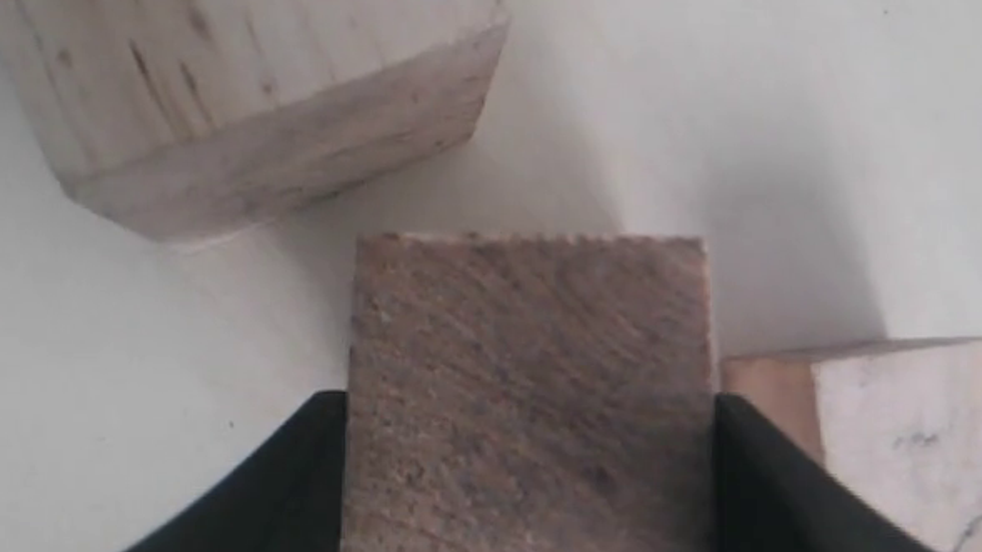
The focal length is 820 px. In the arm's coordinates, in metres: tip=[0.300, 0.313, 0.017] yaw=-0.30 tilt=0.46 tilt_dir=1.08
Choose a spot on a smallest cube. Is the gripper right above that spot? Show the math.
Smallest cube: pixel (929, 429)
Spot straight below the gripper: (535, 457)
Offset right in the image ≈ 0.064 m
Offset up in the image ≈ 0.004 m
Image right, in the arm's axes = (cos(yaw), sin(yaw)) = (cos(-0.30), sin(-0.30)) = (0.955, -0.296)
Image up, in the arm's axes = (-sin(yaw), cos(yaw)) = (0.296, 0.955)
Move = offset right · image right + offset up · image up = 0.064 · (0.955, -0.296) + 0.004 · (0.296, 0.955) = (0.062, -0.015) m
New position = tip + move = (0.300, 0.313) + (0.062, -0.015) = (0.362, 0.298) m
Length of the move = √(0.062² + (-0.015)²) = 0.064 m
Lined up (within 0.02 m)? 0.064 ≥ 0.02, so no
